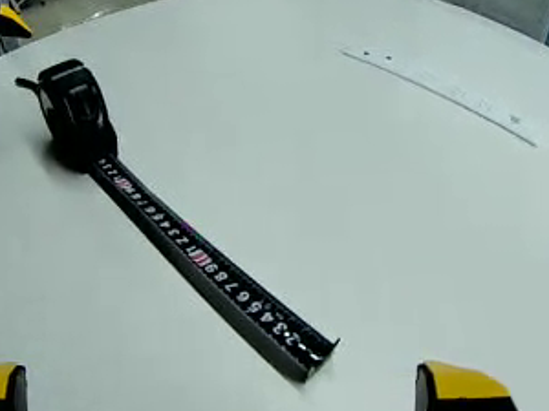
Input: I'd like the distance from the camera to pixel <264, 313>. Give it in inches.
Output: The depth is 9 in.
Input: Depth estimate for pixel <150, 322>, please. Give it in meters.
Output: The camera is 0.22 m from pixel <150, 322>.
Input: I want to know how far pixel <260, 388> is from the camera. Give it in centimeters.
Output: I'd say 19 cm.
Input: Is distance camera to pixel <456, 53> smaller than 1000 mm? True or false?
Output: true
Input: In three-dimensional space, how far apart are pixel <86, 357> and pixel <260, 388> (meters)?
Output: 0.10 m
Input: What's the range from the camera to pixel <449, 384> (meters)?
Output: About 0.09 m from the camera.
